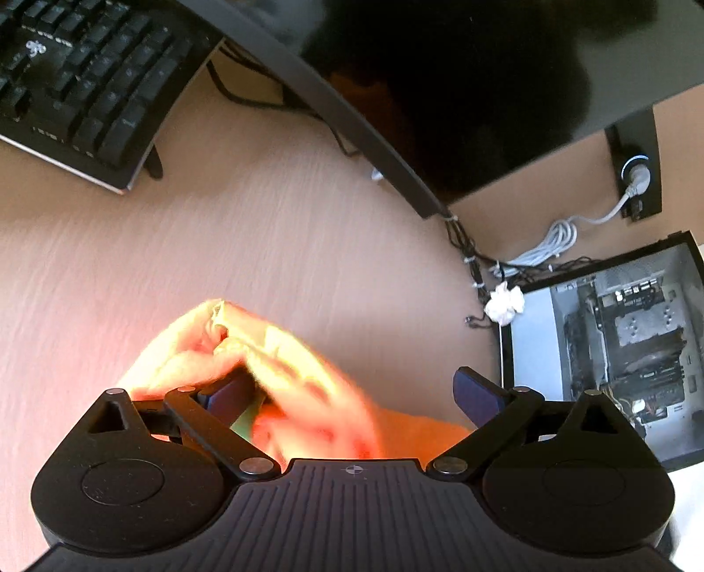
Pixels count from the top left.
Guess how far the point at column 574, row 86 is from the lens. Answer in centimeters.

About 12.7cm from the camera.

Say the depth of the point at column 229, row 55. Answer in centimeters.

It's about 23.1cm away.

Is it the case that the point at column 505, row 133 lies farther from the camera than the point at column 210, row 373?

yes

I need to know if the point at column 231, row 214 is closer than 40cm to the camera.

yes

distance from camera to the point at column 489, row 309 in centimeters?

50.6cm from the camera.

Give me the range from the camera to the point at column 170, row 229. Answer in centimeters.

I'd estimate 17.8cm.

How distant is the point at column 229, row 55 from the point at column 505, row 133 in centimeters?

Around 24.6cm.

